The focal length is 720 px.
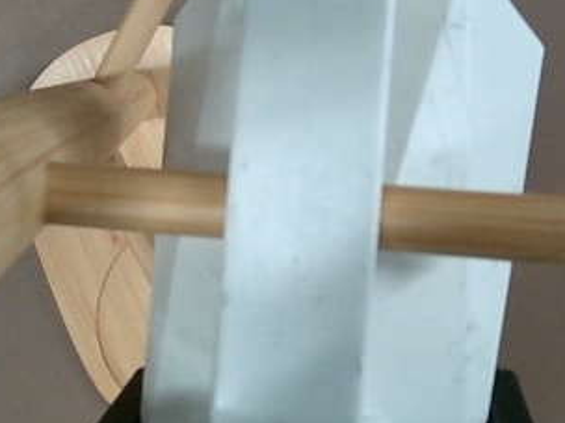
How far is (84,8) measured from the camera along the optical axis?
1.151ft

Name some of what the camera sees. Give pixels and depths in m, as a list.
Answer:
- cup [326,258]: 0.099 m

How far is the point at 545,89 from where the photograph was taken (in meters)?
0.381

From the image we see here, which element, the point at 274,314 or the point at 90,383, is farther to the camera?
the point at 90,383

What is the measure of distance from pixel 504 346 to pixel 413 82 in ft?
1.111

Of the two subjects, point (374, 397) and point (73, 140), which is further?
point (73, 140)

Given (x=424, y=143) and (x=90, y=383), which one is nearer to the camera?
(x=424, y=143)

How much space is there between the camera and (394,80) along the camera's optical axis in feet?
0.346

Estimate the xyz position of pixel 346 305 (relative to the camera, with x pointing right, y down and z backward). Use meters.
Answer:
(0.009, 0.013, -0.099)

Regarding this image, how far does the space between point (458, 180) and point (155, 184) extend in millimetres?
45

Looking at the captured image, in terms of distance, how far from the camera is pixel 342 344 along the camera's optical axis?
100 mm

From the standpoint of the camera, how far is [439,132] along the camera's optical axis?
10.7 centimetres

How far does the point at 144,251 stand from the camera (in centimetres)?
36.7

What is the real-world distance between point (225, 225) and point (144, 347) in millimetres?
293

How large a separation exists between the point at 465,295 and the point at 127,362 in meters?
0.292

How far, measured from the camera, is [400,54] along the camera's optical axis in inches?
4.17

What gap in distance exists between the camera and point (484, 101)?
112mm

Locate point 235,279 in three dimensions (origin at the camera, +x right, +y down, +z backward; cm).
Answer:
(-0.6, 0.9, -10.0)
